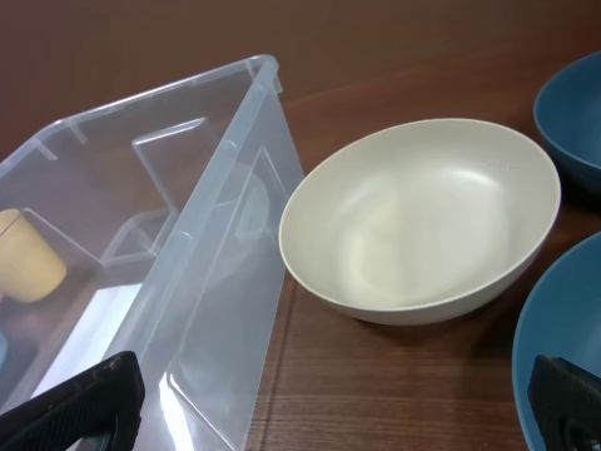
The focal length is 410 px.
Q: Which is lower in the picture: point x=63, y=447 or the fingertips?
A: Point x=63, y=447.
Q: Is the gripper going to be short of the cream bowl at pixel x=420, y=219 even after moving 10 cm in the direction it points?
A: Yep.
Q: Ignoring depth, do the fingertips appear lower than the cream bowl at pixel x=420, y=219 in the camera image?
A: Yep.
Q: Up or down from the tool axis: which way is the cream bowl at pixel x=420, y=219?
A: Down.
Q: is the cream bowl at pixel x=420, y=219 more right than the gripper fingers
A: Yep.
